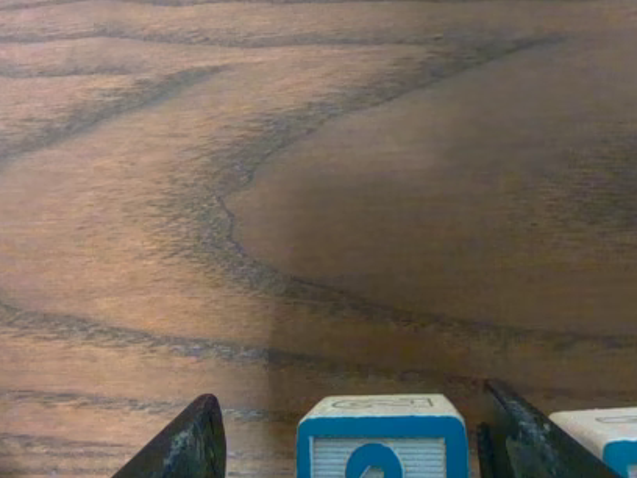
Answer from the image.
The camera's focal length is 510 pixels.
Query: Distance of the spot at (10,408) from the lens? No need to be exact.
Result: 13 cm.
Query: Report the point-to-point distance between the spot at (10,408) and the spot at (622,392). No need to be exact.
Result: 14 cm.
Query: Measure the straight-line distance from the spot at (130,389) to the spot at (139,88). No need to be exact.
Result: 8 cm.
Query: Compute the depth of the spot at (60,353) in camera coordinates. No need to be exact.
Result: 13 cm.
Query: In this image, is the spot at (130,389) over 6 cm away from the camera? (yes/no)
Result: Yes.
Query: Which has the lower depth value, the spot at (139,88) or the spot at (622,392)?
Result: The spot at (622,392).
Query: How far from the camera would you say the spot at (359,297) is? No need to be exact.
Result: 12 cm.
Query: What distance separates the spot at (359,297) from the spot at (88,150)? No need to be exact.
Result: 8 cm.
